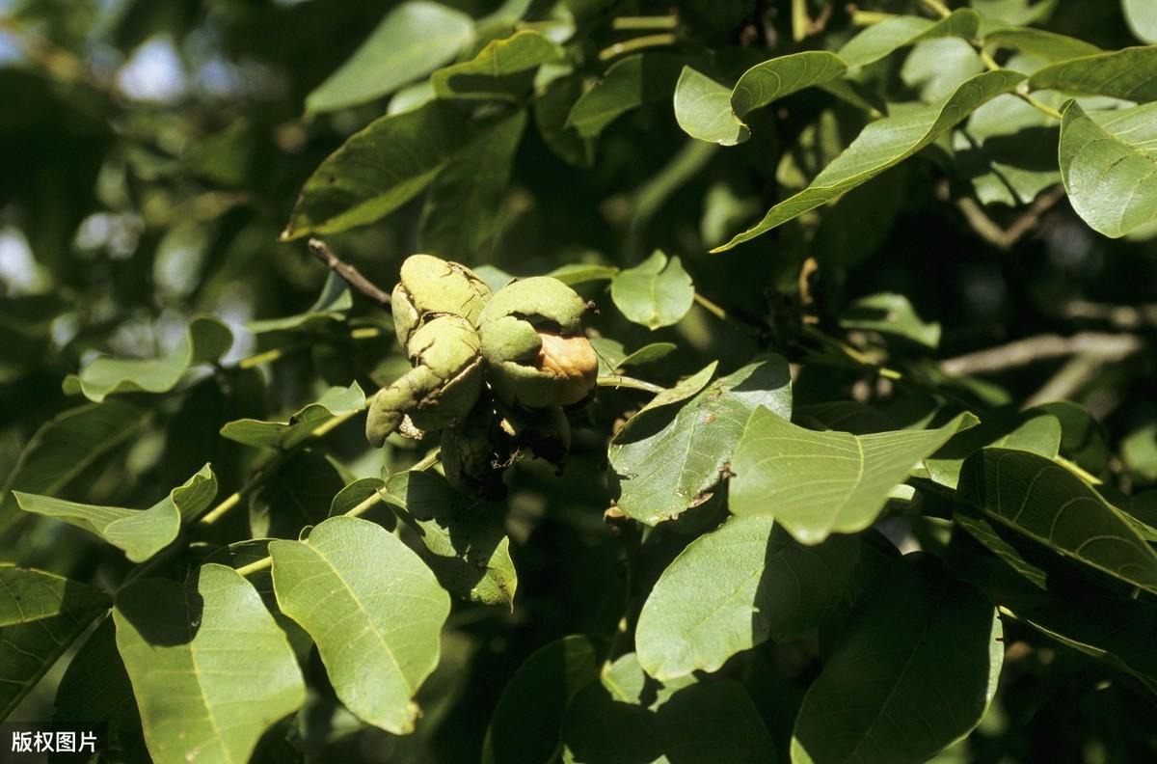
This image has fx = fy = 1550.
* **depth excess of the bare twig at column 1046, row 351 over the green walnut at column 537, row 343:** 10.5 inches
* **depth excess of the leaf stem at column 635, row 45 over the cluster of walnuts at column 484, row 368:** 6.1 inches
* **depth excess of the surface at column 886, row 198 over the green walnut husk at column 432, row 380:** 6.7 inches
